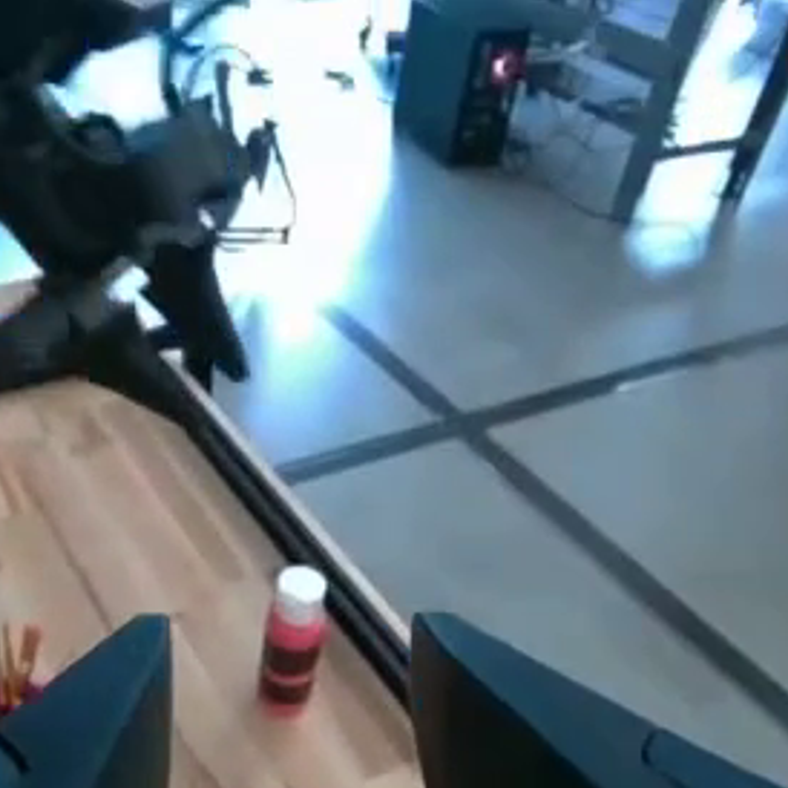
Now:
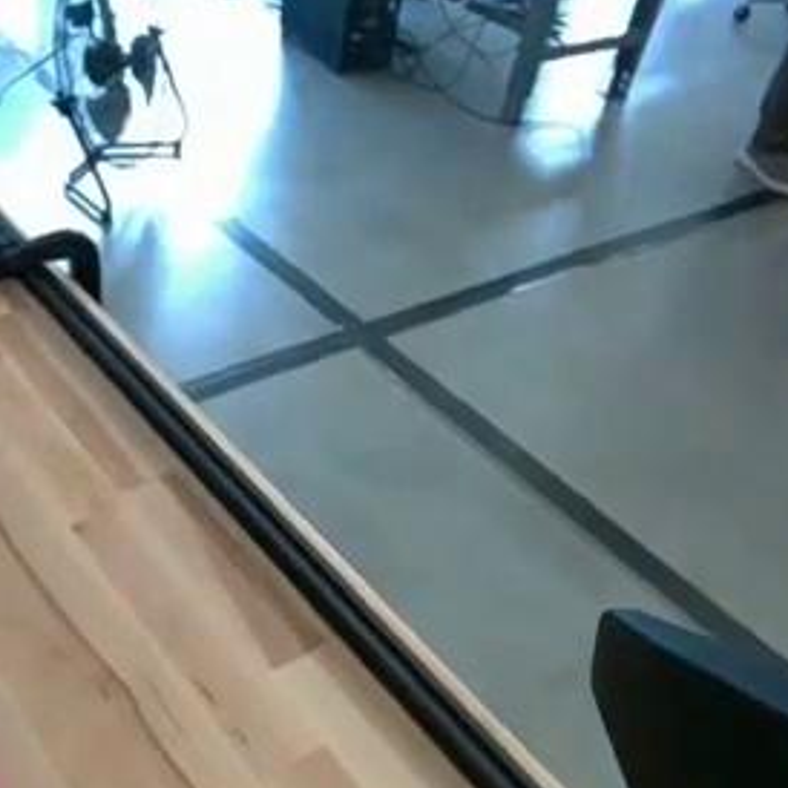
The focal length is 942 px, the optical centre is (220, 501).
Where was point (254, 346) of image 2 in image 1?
[352, 432]
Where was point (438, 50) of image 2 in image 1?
[550, 148]
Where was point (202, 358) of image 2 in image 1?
[300, 441]
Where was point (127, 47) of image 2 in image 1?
[243, 139]
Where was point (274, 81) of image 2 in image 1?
[384, 173]
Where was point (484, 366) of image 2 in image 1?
[586, 464]
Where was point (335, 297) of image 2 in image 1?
[435, 387]
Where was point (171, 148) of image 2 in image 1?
[279, 234]
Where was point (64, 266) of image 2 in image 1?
[178, 355]
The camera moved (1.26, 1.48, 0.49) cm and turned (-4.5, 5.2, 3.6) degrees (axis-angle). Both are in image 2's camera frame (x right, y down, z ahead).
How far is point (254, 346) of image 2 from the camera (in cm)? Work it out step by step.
Same point in image 1: (352, 432)
Lens distortion: small
Corrected for the turn = (352, 432) rotated by (4.5, -5.2, -3.6) degrees = (260, 352)
Shift in x = 260 − 254 = 6 px, too small to triangulate
Estimated depth ≈ 221.5 cm
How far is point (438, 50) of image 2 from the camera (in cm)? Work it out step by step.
Same point in image 1: (550, 148)
Lens distortion: small
Corrected for the turn = (550, 148) rotated by (4.5, -5.2, -3.6) degrees = (441, 54)
Shift in y = 54 − 50 = 4 px, too small to triangulate
Estimated depth ≈ 343.5 cm
